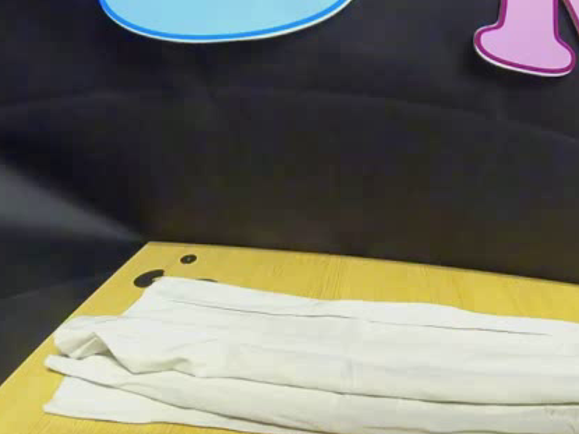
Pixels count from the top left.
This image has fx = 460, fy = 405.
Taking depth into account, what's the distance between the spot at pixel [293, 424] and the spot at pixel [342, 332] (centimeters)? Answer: I'd say 14.9 centimeters.
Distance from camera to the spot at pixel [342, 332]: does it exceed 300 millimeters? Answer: yep
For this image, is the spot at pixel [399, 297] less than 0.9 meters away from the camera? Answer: yep
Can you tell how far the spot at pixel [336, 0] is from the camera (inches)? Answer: It's about 15.7 inches away.
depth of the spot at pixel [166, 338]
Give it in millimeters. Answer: Roughly 417 millimeters from the viewpoint.
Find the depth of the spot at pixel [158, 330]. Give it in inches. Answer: 16.9 inches, roughly.
